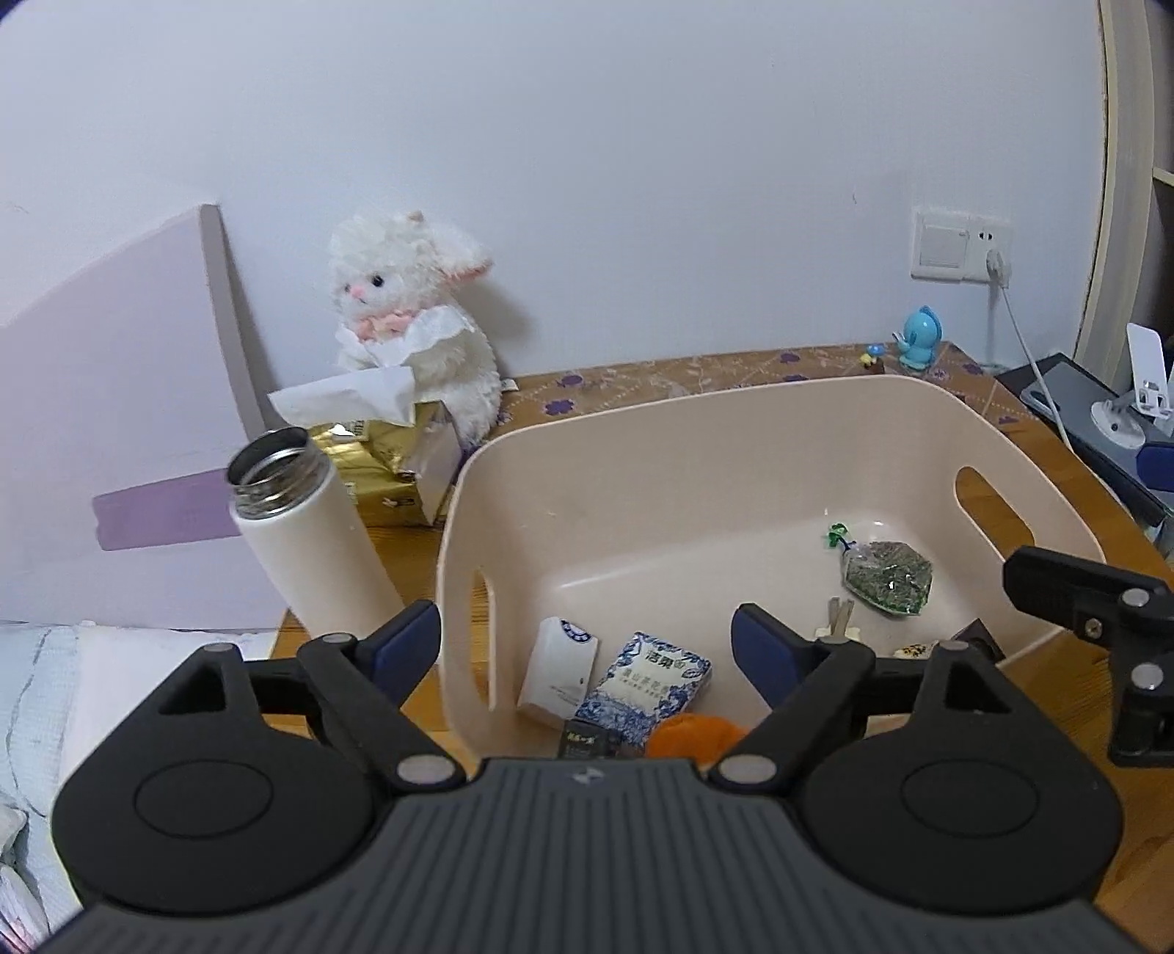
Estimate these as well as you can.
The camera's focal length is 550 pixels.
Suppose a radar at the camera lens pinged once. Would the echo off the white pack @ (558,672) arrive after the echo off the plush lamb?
No
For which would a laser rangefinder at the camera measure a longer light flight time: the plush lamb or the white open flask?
The plush lamb
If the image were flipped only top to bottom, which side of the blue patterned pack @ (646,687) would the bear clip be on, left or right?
Right
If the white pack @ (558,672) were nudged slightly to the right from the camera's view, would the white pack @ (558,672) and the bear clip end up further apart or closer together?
Closer together
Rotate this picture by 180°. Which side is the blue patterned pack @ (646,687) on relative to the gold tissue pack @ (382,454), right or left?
Left
